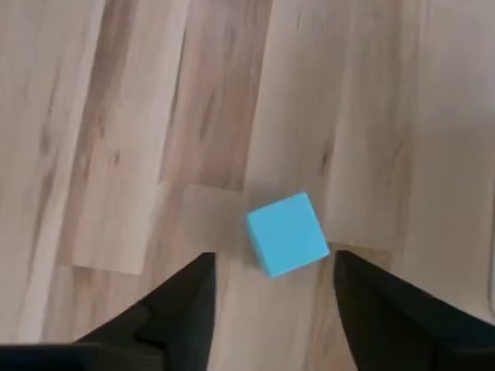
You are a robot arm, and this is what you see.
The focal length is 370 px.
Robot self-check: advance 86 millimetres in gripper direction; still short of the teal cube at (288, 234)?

no

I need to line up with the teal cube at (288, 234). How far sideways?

right 9 millimetres

